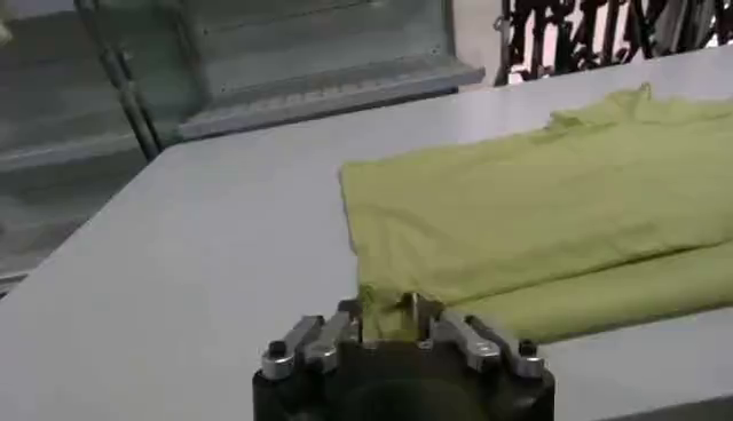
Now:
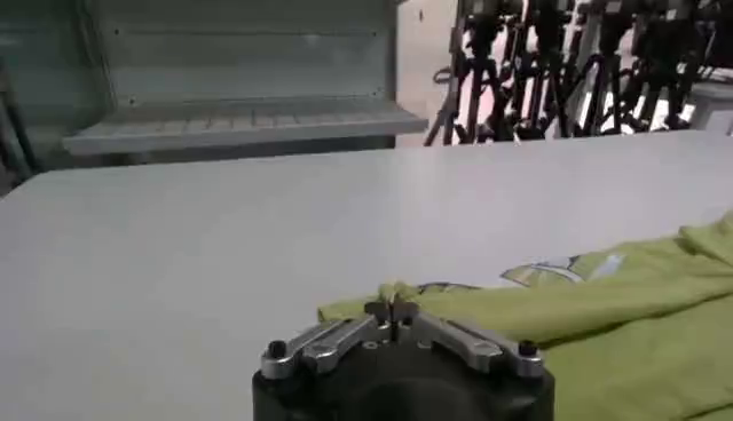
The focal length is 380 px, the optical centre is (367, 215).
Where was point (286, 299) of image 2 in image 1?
[334, 207]
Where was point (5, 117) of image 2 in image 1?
[140, 114]
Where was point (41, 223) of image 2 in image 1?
[176, 178]
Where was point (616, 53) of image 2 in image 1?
out of view
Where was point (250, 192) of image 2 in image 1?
[313, 144]
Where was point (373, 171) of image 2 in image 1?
[415, 117]
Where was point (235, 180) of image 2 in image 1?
[303, 137]
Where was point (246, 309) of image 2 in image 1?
[307, 214]
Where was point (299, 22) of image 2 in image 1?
out of view
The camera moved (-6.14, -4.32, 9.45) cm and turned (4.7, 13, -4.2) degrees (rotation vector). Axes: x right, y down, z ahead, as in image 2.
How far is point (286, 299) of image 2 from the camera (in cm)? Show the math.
Match in image 1: (334, 207)
Lens distortion: small
Corrected for the turn = (334, 207) rotated by (-4.7, -13, 4.2) degrees = (243, 233)
Shift in y = 233 - 299 = -66 px
Pixels from centre = 233 - 215 = 18 px
Depth = (focal length · move down - pixels from centre · move ahead) / shift = (380 · (-4.32) - 18 · 9.45) / (-66) = (-1641.6 - 170.1) / (-66) = -1811.7 / (-66) = 27.4 cm
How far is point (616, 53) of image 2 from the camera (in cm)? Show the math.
Match in image 1: out of view, so can't triangulate
Depth ≈ 136.0 cm
